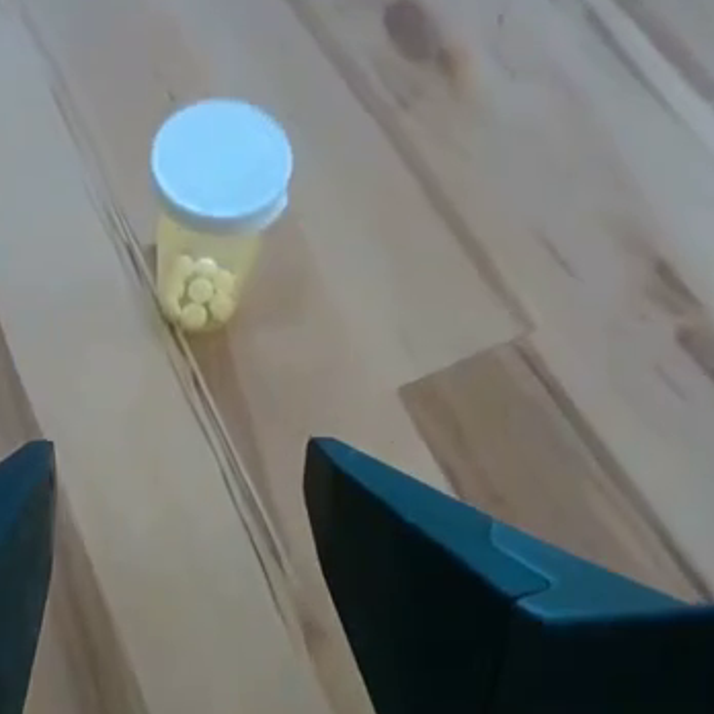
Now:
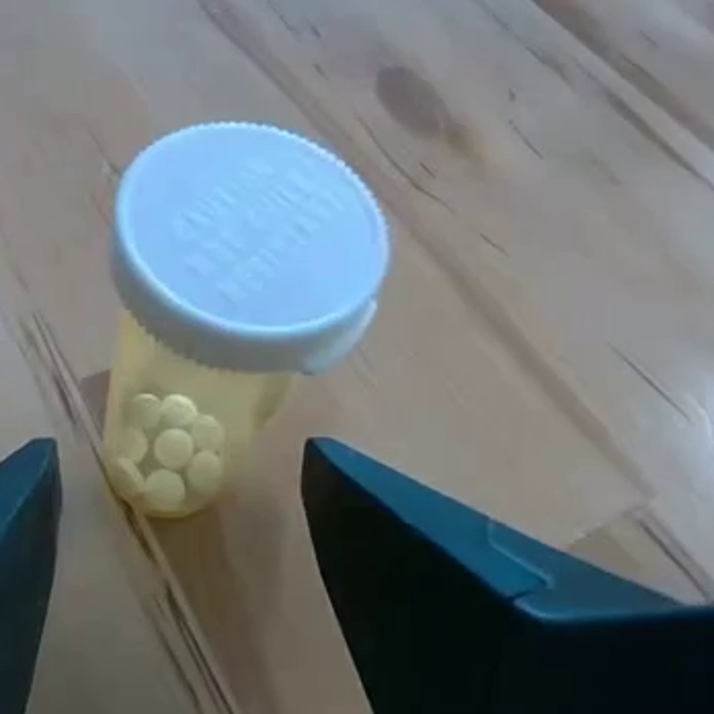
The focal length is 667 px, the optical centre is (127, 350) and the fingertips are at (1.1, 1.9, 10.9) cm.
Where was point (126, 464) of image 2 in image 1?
[171, 300]
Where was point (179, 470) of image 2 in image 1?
[204, 304]
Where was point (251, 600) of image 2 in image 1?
[244, 382]
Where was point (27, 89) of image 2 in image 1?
[109, 36]
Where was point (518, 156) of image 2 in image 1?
[493, 77]
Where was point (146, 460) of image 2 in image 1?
[183, 298]
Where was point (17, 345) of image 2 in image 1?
[102, 224]
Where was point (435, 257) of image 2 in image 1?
[407, 161]
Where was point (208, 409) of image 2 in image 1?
[224, 265]
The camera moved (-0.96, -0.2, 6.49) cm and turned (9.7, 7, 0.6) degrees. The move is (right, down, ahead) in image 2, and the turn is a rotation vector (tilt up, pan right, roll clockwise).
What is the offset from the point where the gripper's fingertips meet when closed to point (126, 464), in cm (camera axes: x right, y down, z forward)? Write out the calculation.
Same point in image 1: (171, 300)
Lens distortion: small
With the camera's turn undone = (171, 300) rotated by (-9.7, -7, -0.6) degrees = (89, 413)
Shift in y = 413 - 464 = -51 px
Pixels from centre = 413 - 350 = 63 px
Depth = (focal length * move down - pixels from centre * move ahead) / shift = (667 * (-0.2) - 63 * 6.49) / (-51) = (-133.4 - 408.87) / (-51) = -542.27 / (-51) = 10.6 cm
Right of the camera = (x - centre x) * depth / focal length = (126 - 127) * 10.6 / 667 = 0.0 cm
Down from the camera = (y - centre y) * depth / focal length = (464 - 350) * 10.6 / 667 = 1.8 cm
Offset = (right, down, depth) - fingertips = (0.0, 1.8, 10.6) - (1.1, 1.9, 10.9) = (-1.1, -0.1, -0.3) cm
Between the fingers? yes
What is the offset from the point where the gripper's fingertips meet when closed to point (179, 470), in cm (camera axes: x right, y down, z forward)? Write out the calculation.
Same point in image 1: (204, 304)
Lens distortion: small
With the camera's turn undone = (204, 304) rotated by (-9.7, -7, -0.6) degrees = (122, 417)
Shift in x = 122 - 179 = -57 px
Pixels from centre = 122 - 127 = -5 px
Depth = (focal length * move right - pixels from centre * move ahead) / shift = (667 * (-0.96) - (-5) * 6.49) / (-57) = (-640.32 - (-32.45)) / (-57) = -607.87 / (-57) = 10.7 cm
Right of the camera = (x - centre x) * depth / focal length = (179 - 127) * 10.7 / 667 = 0.8 cm
Down from the camera = (y - centre y) * depth / focal length = (470 - 350) * 10.7 / 667 = 1.9 cm
Offset = (right, down, depth) - fingertips = (0.8, 1.9, 10.7) - (1.1, 1.9, 10.9) = (-0.3, 0.0, -0.2) cm
Between the fingers? yes
